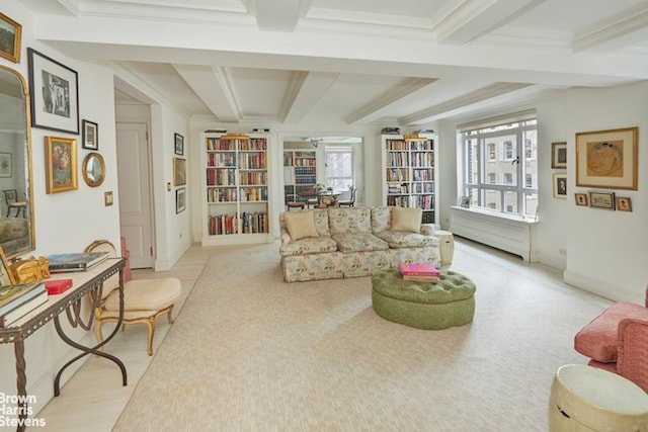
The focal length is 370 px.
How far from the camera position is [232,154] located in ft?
24.0

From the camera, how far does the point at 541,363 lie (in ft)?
8.66

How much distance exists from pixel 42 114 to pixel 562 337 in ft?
13.7

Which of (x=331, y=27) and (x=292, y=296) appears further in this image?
(x=292, y=296)

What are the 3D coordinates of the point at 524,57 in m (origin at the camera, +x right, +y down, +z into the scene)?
(1.76, -1.40, 3.21)

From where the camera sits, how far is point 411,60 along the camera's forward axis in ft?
9.79

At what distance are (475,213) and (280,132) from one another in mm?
4159

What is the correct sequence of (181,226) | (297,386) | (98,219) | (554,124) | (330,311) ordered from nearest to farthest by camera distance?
(297,386) → (98,219) → (330,311) → (554,124) → (181,226)

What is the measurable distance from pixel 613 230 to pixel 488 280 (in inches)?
55.3

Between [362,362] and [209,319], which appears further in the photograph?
[209,319]

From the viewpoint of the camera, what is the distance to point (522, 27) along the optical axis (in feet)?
9.87

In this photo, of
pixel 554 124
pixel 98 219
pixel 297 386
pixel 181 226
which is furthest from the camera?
pixel 181 226

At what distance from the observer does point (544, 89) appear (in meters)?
4.89

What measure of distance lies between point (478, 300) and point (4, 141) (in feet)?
13.5

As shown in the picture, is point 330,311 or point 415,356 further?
point 330,311

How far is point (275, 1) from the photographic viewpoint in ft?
7.37

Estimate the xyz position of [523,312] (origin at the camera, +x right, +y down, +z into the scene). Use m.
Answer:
(1.96, 0.94, 3.59)

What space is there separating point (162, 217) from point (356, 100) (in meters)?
3.55

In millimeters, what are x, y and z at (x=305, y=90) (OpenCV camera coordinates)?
(-230, -1538, 4480)

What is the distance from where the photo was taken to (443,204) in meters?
8.18

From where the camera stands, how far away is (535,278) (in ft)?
15.4

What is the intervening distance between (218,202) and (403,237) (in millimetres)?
3984

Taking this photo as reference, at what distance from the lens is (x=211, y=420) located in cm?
209
